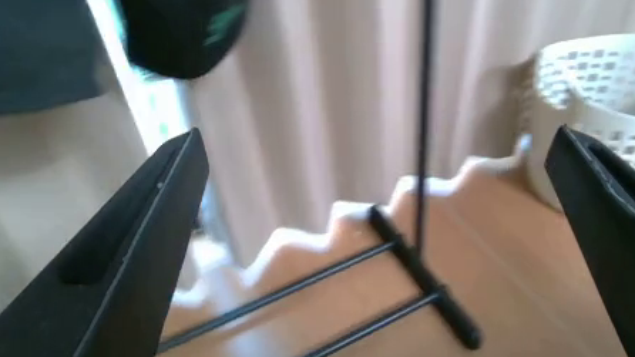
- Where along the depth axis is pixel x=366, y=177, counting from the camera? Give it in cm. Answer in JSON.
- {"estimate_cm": 111.4}
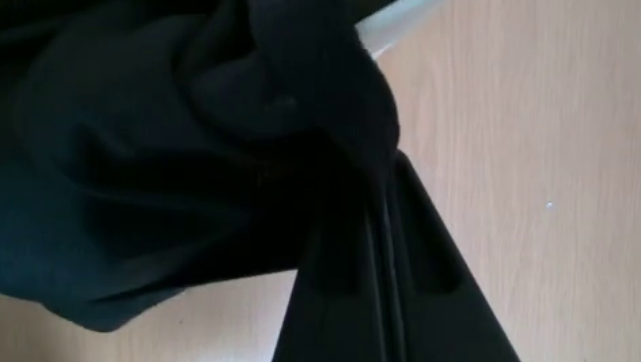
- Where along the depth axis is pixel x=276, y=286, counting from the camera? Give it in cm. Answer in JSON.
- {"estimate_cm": 44.8}
